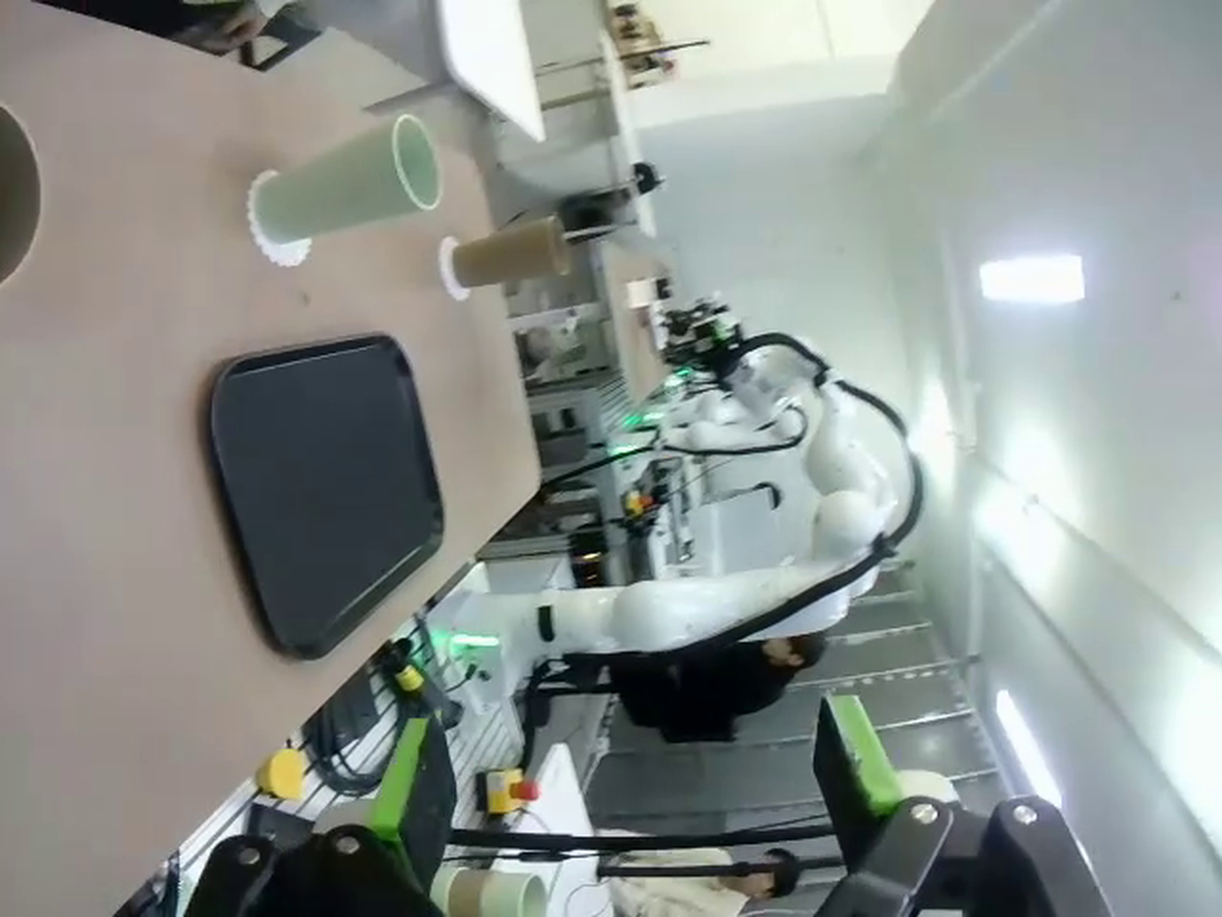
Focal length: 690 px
[request] What is the true length of the tan cup at pixel (527,249), not its size in pixels, in millimeters? Digits only.
[reply] 160
[request] would the tan cup at pixel (527,249) be more than 100 mm across
(yes/no)
[reply] no
